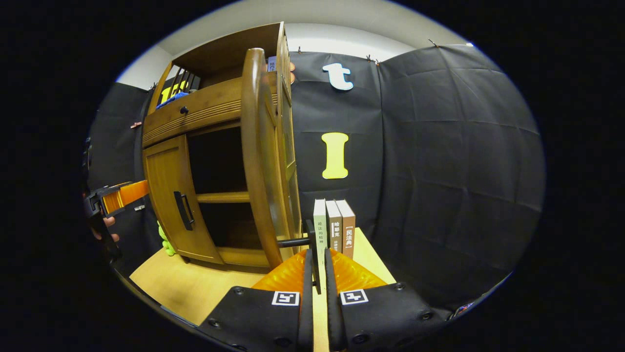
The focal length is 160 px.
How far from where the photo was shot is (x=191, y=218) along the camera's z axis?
1.203ft

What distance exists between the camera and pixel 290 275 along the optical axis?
0.09m

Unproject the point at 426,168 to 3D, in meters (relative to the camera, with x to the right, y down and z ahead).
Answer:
(0.621, -0.072, 0.700)

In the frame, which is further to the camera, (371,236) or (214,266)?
(371,236)

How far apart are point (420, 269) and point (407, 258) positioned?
5.44 inches

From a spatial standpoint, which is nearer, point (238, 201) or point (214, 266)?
point (238, 201)

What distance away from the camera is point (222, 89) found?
1.001ft

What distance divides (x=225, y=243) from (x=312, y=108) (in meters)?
0.92

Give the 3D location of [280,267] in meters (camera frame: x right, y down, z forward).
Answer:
(-0.025, 0.075, 0.099)

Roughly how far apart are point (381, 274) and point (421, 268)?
1.804 feet

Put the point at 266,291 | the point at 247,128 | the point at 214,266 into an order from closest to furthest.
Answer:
the point at 266,291 < the point at 247,128 < the point at 214,266

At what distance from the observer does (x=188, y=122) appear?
0.31 meters

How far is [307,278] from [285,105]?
51.6cm

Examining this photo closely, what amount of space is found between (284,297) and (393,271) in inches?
49.46

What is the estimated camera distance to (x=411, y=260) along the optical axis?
751 millimetres

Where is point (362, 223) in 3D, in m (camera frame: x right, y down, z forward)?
(0.368, 0.367, 1.088)

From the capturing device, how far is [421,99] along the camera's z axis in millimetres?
632

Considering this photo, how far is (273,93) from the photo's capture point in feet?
1.06

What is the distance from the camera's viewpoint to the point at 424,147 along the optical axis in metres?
0.69

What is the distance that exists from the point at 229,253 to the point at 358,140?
97.7 centimetres

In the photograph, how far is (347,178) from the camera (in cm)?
98.9

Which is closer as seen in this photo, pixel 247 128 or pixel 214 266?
pixel 247 128

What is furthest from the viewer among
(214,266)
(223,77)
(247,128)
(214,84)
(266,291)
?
(223,77)
